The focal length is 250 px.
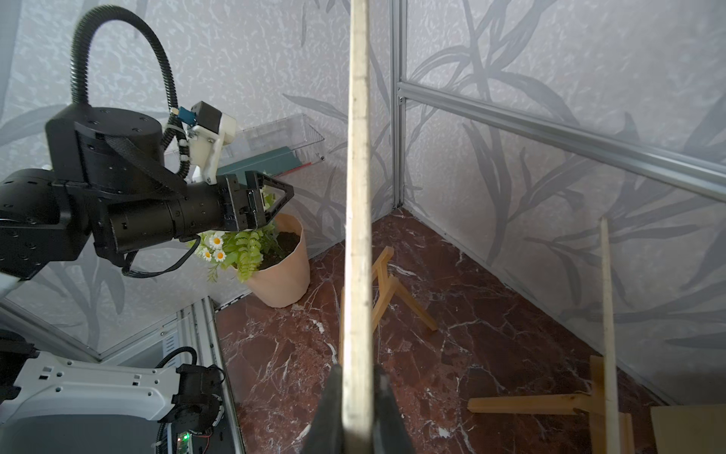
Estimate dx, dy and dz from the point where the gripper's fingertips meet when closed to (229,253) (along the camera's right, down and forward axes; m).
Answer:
(-0.243, -0.007, 0.397)

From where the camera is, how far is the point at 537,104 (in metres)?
0.488

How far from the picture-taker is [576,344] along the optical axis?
56.6cm

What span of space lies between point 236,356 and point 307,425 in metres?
0.246

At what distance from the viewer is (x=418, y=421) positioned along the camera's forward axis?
50.3 centimetres

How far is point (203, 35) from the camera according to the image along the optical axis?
488mm

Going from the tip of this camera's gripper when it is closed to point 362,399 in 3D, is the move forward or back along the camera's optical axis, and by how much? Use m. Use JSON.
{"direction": "back", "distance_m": 0.028}

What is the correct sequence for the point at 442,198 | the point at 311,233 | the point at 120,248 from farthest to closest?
1. the point at 311,233
2. the point at 442,198
3. the point at 120,248

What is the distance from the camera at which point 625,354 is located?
534 mm

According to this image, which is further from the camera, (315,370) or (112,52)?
(315,370)

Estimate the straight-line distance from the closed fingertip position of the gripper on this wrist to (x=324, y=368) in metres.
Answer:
0.562

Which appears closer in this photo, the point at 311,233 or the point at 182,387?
the point at 182,387

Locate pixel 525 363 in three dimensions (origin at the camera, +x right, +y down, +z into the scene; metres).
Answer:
(0.370, 0.272, 0.551)

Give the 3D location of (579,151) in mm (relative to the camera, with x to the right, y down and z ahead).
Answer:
(402, -129, 455)

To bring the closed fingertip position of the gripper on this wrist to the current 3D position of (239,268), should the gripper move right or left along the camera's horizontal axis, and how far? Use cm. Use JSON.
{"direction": "left", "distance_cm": 23.8}

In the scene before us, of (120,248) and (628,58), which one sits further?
(628,58)

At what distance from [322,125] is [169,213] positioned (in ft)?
1.700

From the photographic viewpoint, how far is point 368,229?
0.081m

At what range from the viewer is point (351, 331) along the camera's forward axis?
0.072m

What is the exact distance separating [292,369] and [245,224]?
0.425 metres

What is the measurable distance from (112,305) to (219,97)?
0.554 meters

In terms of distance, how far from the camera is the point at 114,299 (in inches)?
25.11

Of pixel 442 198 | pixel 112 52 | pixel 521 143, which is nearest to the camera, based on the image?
pixel 112 52

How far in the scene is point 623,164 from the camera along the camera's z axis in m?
0.396

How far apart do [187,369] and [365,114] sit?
0.575 meters

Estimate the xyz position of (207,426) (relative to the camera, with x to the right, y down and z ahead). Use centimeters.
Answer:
(-29.4, 36.8, 50.7)

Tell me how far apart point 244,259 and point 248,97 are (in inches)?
13.54
